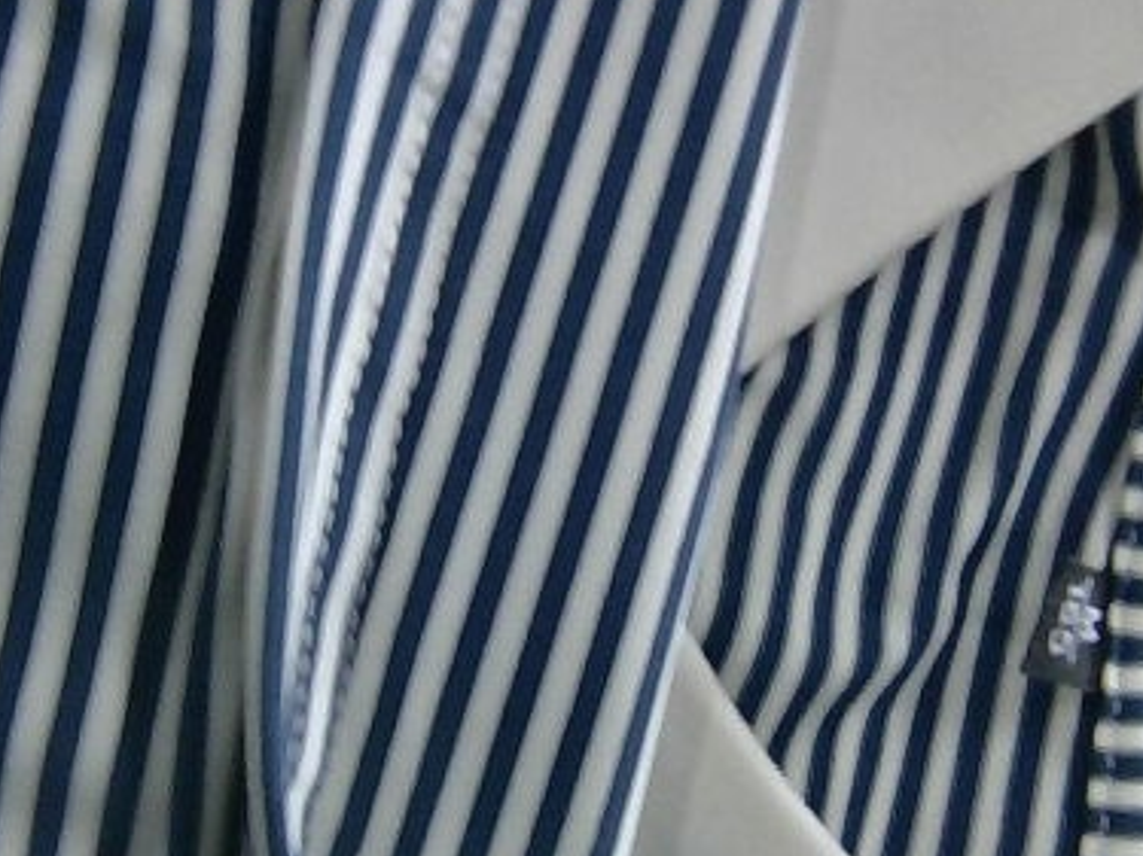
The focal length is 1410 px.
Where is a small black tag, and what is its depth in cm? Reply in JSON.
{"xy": [1068, 641], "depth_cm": 16.2}
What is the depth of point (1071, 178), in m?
0.17
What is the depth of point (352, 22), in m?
0.13
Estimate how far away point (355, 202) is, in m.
0.13
